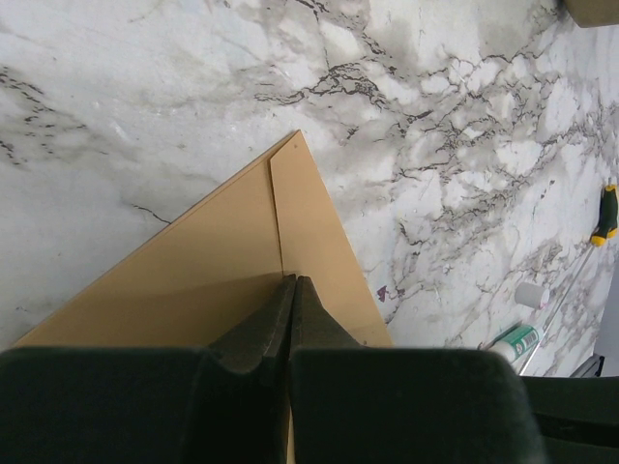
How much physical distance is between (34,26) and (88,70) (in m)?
0.01

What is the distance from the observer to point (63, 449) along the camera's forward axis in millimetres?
29

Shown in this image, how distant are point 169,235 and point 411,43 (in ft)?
0.45

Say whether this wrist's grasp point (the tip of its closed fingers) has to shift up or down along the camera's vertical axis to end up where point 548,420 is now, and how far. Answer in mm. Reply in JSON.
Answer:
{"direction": "down", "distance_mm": 39}

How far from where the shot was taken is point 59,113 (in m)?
0.09

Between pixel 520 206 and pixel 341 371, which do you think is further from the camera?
pixel 520 206

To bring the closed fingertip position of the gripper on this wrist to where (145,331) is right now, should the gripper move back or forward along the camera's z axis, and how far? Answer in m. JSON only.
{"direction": "back", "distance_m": 0.030}

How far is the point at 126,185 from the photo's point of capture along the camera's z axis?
0.11 metres

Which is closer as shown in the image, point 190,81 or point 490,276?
point 190,81

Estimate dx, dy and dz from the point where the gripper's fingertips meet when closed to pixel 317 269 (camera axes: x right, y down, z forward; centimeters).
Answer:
(0.9, -0.5, 1.5)

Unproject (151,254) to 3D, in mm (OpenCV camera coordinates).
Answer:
(-49, 5, 115)

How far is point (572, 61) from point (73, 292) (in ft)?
1.22

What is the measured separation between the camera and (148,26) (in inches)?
4.01

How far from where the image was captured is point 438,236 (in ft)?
0.73

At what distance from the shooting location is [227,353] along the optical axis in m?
0.08

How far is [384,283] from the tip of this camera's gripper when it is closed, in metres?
0.07

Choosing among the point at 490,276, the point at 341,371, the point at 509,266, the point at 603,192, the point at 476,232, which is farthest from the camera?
the point at 603,192

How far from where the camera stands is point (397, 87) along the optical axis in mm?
172

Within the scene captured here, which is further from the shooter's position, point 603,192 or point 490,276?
point 603,192

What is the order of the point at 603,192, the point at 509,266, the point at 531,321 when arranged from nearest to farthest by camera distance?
the point at 509,266
the point at 531,321
the point at 603,192

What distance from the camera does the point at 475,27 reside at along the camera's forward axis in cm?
20.2

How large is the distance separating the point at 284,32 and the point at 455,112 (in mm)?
117

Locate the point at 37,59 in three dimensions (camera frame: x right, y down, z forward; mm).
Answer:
(-65, -42, 89)

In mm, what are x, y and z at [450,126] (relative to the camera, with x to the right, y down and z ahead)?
(75, -61, 207)

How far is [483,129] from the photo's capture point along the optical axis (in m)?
0.23

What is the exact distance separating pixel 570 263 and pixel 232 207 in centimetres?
43.2

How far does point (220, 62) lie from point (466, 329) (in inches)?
9.72
